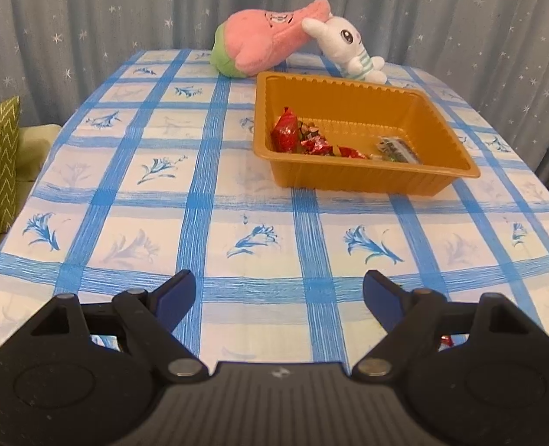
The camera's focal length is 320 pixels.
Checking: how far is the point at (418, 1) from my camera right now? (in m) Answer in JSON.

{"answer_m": 0.67}

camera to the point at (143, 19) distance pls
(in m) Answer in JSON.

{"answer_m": 0.66}

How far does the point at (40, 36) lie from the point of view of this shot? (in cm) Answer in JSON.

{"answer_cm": 62}

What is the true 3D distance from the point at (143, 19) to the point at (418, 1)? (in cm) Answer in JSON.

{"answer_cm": 75}

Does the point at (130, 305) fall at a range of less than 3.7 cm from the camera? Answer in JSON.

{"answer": false}

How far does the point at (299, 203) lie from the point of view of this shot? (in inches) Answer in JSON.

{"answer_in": 14}

